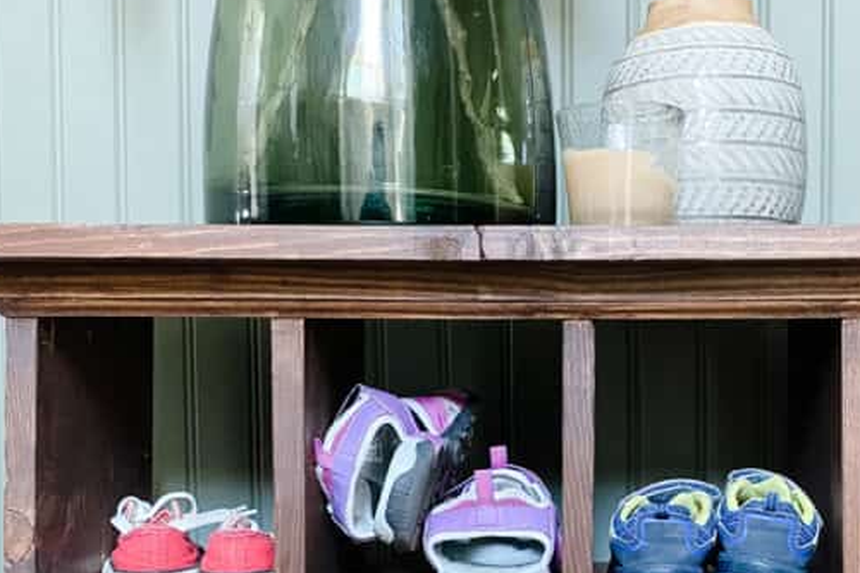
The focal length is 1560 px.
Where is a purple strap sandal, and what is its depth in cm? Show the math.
Pixel: (393, 462)
Opposite edges: (337, 527), (456, 389)
Apparent size = sqrt((456 - 337)^2 + (527 - 389)^2) = 182 px
Real size ≈ 12.4 cm
Depth = focal length * real size / apparent size = 1560 * 12.4 / 182 = 106.3 cm
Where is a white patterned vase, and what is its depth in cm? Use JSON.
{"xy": [723, 105], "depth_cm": 111.6}
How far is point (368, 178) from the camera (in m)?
1.065
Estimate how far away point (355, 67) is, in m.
1.067
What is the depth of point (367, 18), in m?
1.069
